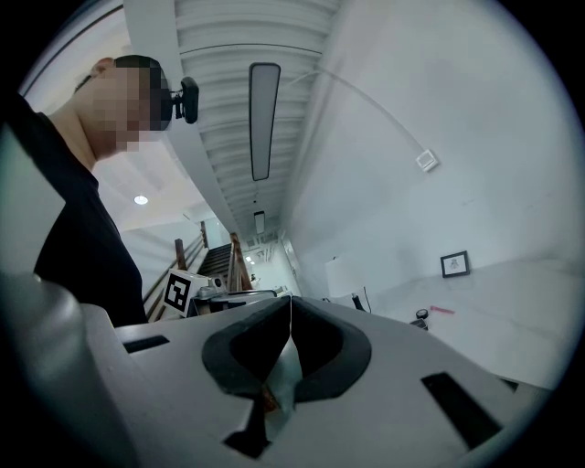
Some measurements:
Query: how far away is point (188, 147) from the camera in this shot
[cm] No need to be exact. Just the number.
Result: 100
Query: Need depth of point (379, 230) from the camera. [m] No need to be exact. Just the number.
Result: 0.94
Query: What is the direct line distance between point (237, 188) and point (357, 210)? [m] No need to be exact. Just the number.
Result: 1.87
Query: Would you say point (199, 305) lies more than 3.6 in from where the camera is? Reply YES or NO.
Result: YES
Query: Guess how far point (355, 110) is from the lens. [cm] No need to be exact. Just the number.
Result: 76
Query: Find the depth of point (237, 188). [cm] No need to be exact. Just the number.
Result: 214
